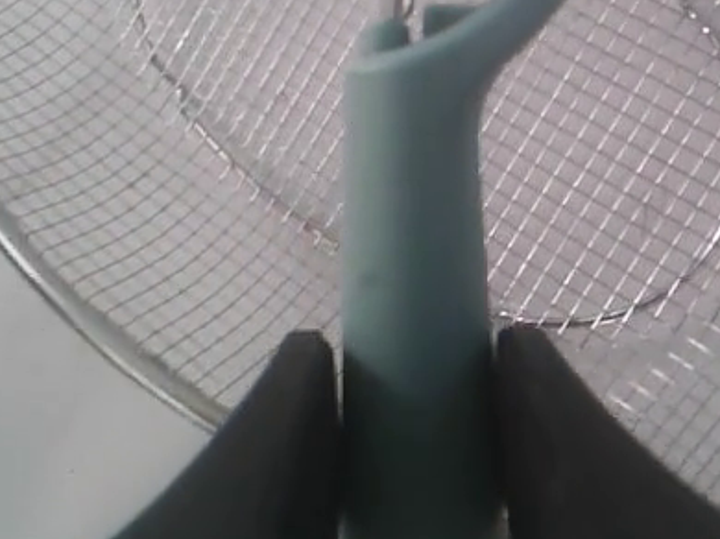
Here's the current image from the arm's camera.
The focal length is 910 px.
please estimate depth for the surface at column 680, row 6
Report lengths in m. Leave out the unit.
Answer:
0.250
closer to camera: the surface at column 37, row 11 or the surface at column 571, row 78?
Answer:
surface at column 571, row 78
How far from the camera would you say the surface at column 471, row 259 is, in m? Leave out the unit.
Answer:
0.110
